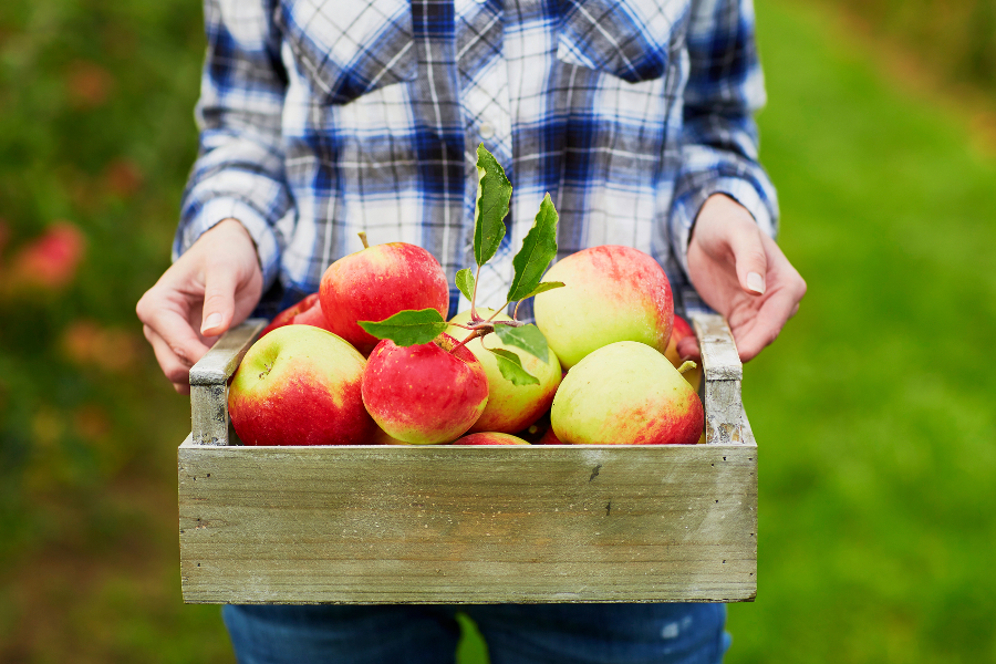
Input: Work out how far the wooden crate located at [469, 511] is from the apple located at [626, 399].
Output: around 11.0 cm
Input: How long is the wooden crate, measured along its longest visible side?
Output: around 31.5 cm
